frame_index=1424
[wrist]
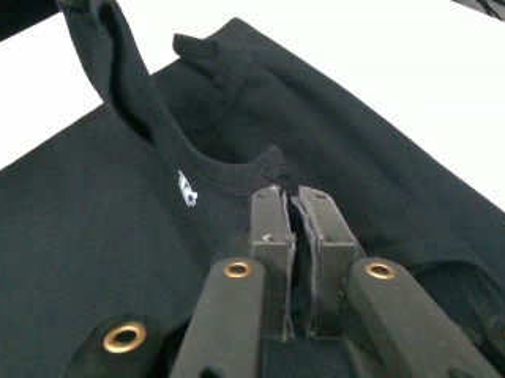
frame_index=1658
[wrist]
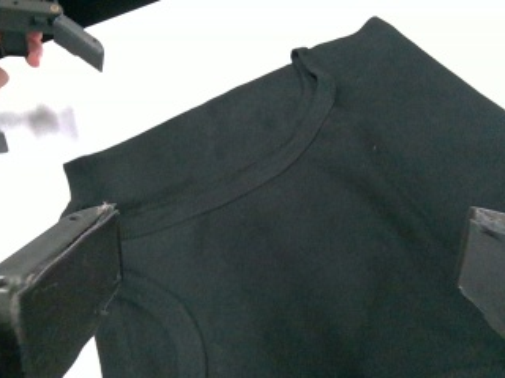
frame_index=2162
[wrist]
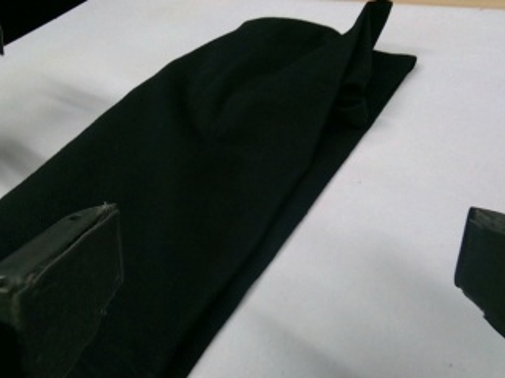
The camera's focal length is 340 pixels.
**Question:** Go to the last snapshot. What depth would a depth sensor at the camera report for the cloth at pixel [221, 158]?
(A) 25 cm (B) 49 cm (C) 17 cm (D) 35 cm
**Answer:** (A) 25 cm

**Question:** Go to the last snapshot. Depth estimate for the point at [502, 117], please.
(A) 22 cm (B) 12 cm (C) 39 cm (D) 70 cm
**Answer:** (A) 22 cm

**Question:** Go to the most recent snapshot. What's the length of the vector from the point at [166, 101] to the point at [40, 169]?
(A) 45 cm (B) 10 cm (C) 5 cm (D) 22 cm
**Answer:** (B) 10 cm

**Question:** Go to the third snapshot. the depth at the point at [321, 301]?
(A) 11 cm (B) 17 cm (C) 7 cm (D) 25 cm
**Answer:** (B) 17 cm

